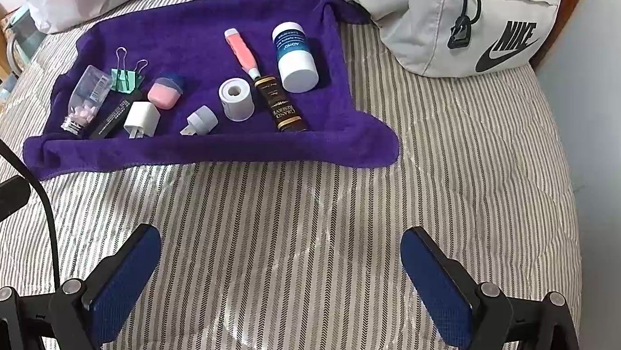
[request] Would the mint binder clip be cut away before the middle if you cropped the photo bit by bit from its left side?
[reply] yes
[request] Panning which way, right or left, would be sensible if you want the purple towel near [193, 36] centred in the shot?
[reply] left
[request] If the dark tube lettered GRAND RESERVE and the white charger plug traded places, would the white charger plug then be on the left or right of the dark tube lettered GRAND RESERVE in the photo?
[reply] right
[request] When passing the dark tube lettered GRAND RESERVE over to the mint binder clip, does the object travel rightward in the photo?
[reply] no
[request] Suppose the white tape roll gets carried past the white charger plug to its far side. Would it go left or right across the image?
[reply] left
